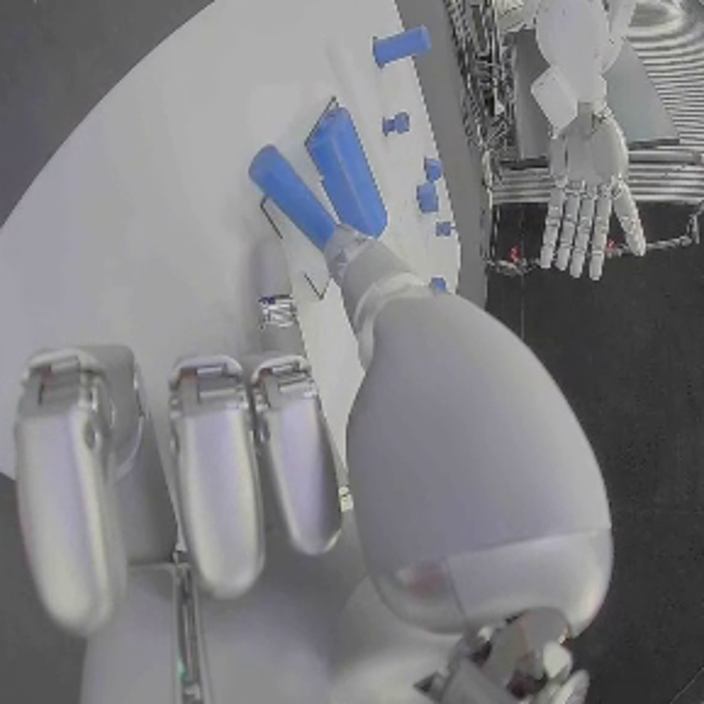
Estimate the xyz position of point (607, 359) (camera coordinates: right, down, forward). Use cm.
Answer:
(79.1, 3.5, 83.6)

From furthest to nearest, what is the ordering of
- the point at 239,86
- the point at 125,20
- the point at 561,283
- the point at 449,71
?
the point at 561,283 > the point at 449,71 > the point at 239,86 > the point at 125,20

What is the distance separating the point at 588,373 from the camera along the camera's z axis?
2.837 ft

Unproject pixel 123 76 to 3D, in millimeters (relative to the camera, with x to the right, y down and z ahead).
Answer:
(-82, -75, 83)

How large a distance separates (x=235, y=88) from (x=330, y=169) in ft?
0.18

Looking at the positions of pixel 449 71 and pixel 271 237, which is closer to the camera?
pixel 271 237

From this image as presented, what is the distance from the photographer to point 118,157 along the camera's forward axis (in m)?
0.09

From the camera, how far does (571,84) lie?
9.82 inches

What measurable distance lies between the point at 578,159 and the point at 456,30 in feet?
1.16

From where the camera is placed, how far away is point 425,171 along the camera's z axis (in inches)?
12.32

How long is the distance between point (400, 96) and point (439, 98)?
6.75 inches

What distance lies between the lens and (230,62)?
0.12m

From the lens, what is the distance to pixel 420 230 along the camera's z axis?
1.008 ft

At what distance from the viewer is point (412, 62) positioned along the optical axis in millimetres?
296

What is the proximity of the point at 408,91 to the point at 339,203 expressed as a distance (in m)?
0.19

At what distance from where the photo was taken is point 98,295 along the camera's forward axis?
87 millimetres

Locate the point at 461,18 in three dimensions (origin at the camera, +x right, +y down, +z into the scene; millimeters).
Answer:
(210, -509, 475)

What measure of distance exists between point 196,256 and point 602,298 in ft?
3.86

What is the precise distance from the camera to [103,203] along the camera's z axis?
0.09 m

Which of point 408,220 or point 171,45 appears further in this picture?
point 408,220

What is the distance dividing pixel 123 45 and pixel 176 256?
0.07 meters

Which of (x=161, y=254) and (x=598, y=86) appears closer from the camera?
(x=161, y=254)

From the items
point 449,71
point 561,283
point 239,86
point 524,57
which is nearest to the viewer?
point 239,86
